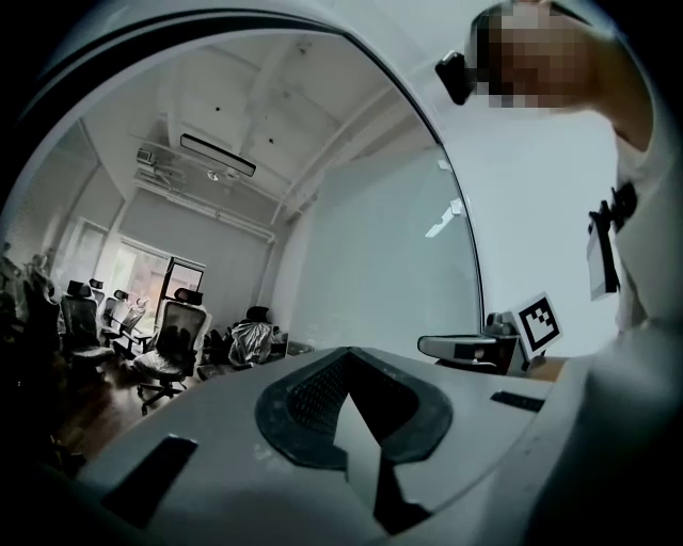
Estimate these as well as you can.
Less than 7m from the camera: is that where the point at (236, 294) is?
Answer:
Yep
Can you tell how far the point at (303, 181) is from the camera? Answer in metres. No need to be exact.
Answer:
About 2.8m
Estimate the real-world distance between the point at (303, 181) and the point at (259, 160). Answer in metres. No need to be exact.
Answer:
About 0.9m
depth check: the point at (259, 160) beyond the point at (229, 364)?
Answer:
Yep
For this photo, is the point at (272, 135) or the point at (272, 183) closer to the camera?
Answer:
The point at (272, 135)
